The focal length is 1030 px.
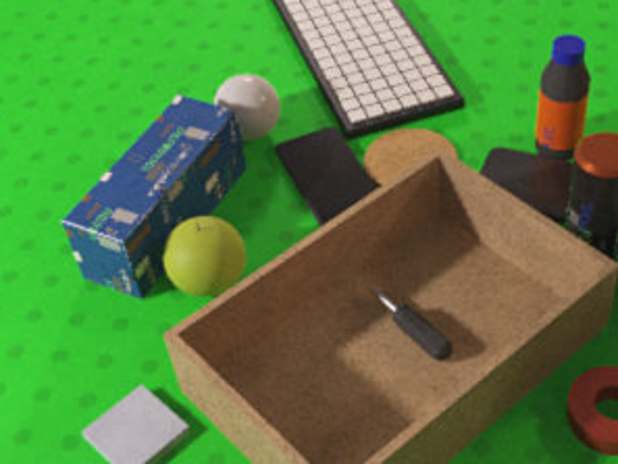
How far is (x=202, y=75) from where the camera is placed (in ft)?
3.760

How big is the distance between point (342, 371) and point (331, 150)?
10.53 inches

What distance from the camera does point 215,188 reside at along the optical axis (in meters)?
0.985

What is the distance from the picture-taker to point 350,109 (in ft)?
3.465

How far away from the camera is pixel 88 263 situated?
924 millimetres

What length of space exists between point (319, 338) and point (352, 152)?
0.752 feet

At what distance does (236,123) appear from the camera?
3.235 feet

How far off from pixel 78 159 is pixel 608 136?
53.7 centimetres

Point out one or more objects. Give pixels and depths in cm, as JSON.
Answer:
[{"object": "screwdriver", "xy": [419, 329], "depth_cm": 84.4}, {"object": "phone", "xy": [325, 173], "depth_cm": 100.5}, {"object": "bottle", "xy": [562, 98], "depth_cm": 94.3}, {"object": "keyboard", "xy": [354, 38], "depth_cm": 114.1}]

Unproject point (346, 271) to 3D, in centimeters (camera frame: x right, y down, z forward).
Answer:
(3.3, 3.5, 90.8)

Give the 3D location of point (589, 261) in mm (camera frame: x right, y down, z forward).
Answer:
(225, 23, 816)

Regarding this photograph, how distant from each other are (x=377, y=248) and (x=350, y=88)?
0.764 ft

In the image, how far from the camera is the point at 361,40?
1.142m

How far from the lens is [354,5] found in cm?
118.5

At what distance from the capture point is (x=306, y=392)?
0.834 m
